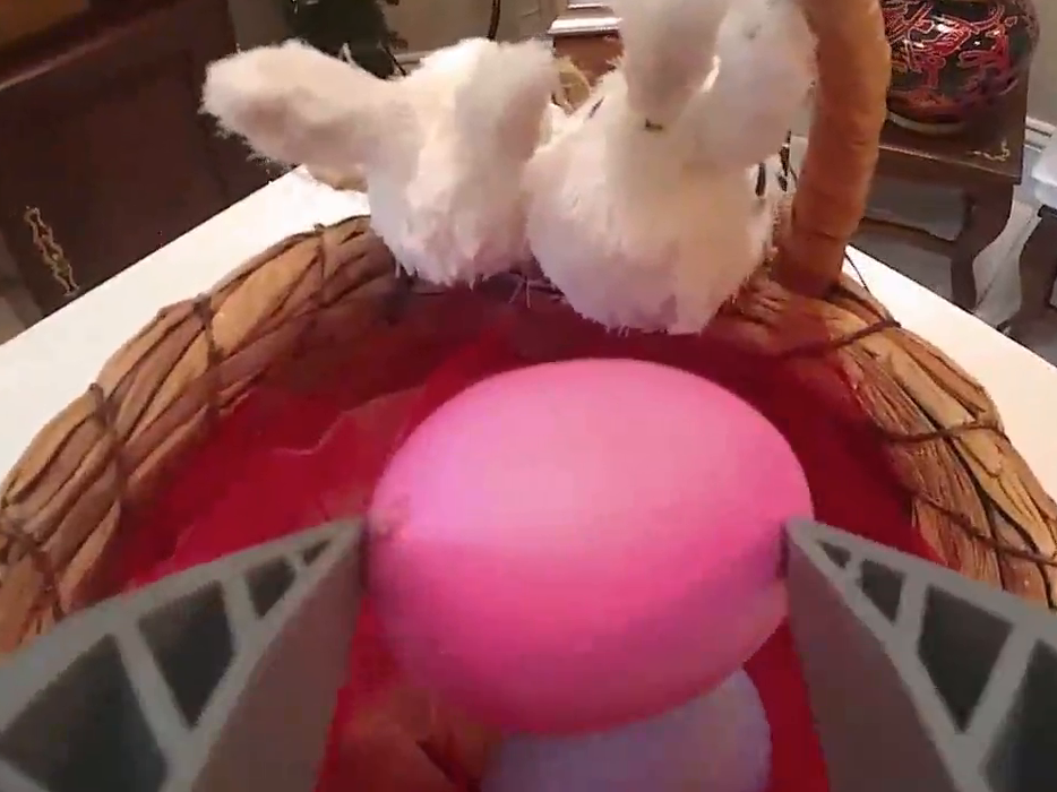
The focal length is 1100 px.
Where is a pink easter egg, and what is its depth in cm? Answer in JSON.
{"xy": [576, 522], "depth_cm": 10.8}
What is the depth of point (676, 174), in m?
0.228
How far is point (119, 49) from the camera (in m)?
1.059
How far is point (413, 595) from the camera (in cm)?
11.4
